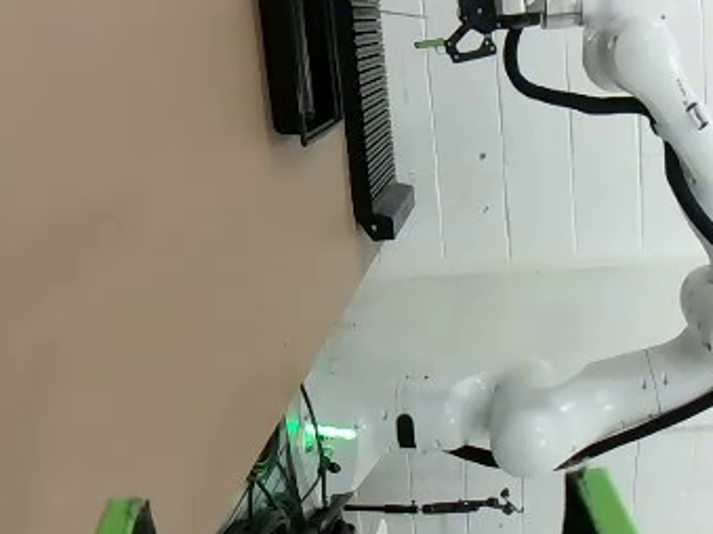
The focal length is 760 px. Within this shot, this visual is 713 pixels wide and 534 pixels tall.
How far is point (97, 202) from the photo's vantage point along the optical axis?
0.378 meters

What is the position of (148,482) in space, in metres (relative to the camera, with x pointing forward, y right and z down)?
(0.416, -0.120, 0.124)

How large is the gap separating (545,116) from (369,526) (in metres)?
1.207

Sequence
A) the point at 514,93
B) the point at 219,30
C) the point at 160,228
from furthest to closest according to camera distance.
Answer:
the point at 514,93 > the point at 219,30 > the point at 160,228

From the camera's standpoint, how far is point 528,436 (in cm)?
100.4

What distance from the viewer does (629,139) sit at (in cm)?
199.4

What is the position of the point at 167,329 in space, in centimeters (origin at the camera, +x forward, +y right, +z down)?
(45.0, -11.5, 3.7)

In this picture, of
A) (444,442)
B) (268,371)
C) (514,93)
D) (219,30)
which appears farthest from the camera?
(514,93)

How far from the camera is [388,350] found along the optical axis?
229.5cm

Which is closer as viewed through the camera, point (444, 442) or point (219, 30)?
point (219, 30)

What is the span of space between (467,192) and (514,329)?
16.72 inches

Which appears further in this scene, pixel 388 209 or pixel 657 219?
pixel 657 219

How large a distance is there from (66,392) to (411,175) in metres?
1.845

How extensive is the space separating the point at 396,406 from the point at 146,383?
710mm

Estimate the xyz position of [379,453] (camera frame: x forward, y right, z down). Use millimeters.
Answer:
(1132, 34, 283)

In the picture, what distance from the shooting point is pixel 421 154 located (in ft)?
6.946

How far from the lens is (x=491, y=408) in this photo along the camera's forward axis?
1075 mm

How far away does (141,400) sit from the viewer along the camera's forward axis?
0.416 m

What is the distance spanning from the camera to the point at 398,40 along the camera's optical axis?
6.680ft

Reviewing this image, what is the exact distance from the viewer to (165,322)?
0.450m

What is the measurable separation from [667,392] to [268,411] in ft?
2.003

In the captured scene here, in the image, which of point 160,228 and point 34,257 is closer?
point 34,257

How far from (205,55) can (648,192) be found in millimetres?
1772
